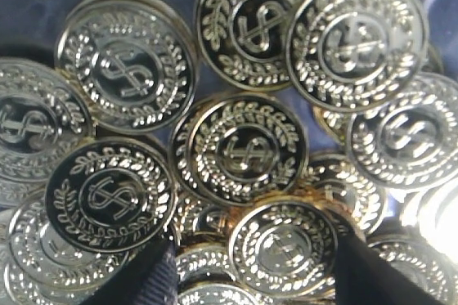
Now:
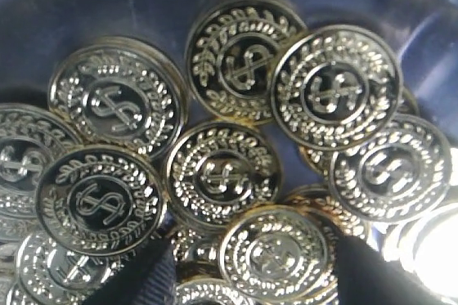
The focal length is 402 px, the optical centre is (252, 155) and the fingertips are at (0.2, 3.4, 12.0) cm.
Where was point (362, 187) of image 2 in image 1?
[381, 152]
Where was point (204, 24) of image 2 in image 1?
out of view
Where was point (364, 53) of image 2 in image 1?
[388, 2]
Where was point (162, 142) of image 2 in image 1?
[173, 111]
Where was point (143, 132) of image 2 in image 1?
[154, 99]
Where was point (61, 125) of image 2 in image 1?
[67, 87]
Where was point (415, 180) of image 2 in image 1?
[437, 144]
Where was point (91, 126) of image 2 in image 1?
[99, 89]
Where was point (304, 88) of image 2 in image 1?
[322, 43]
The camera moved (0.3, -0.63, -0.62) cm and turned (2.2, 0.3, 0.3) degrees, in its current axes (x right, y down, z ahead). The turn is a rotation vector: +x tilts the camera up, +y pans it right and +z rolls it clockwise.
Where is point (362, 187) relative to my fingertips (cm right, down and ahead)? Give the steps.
Match in image 1: (381, 152)
Lens distortion: small
Without the rotation = (381, 152) rotated by (-2.2, -0.3, -0.3) degrees = (379, 167)
Disparity in y = 167 - 187 = -20 px
Pixels from centre = 167 - 155 = 12 px
Depth = (focal length · move down - pixels from centre · move ahead) / disparity = (402 · (-0.63) - 12 · (-0.62)) / (-20) = (-253.26 - (-7.44)) / (-20) = -245.82 / (-20) = 12.3 cm
Right of the camera = (x - centre x) · depth / focal length = (362 - 252) · 12.3 / 402 = 3.4 cm
Down from the camera = (y - centre y) · depth / focal length = (187 - 155) · 12.3 / 402 = 1.0 cm
Offset = (right, down, depth) - fingertips = (3.4, 1.0, 12.3) - (0.2, 3.4, 12.0) = (3.2, -2.4, 0.3) cm
Between the fingers? no
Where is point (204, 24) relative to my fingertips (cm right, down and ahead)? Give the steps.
Match in image 1: out of view, so can't triangulate
Estimated depth ≈ 10.1 cm
Right of the camera = (x - centre x) · depth / focal length = (204 - 252) · 10.1 / 402 = -1.2 cm
Down from the camera = (y - centre y) · depth / focal length = (24 - 155) · 10.1 / 402 = -3.3 cm
Offset = (right, down, depth) - fingertips = (-1.2, -3.3, 10.1) - (0.2, 3.4, 12.0) = (-1.4, -6.7, -1.9) cm
Between the fingers? no
